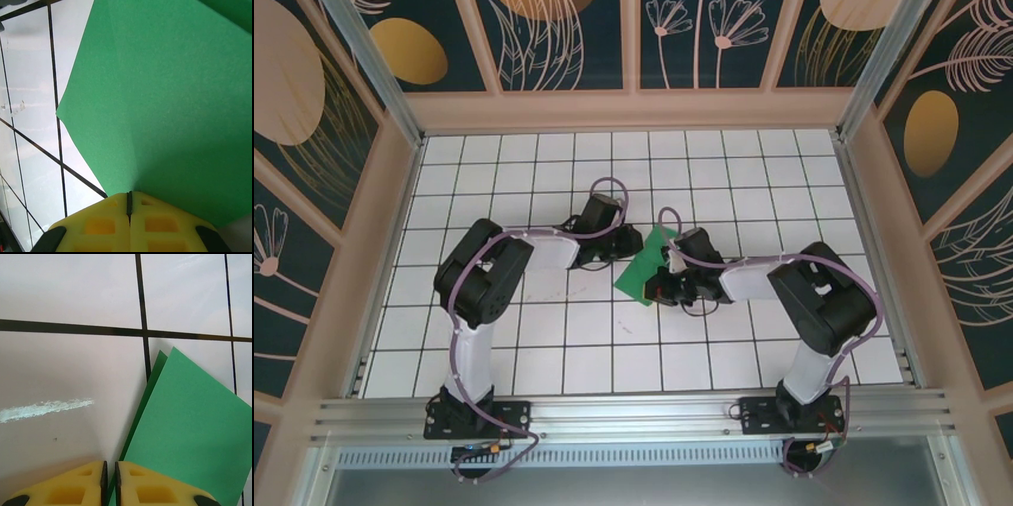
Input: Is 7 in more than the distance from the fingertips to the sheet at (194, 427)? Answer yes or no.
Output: Yes.
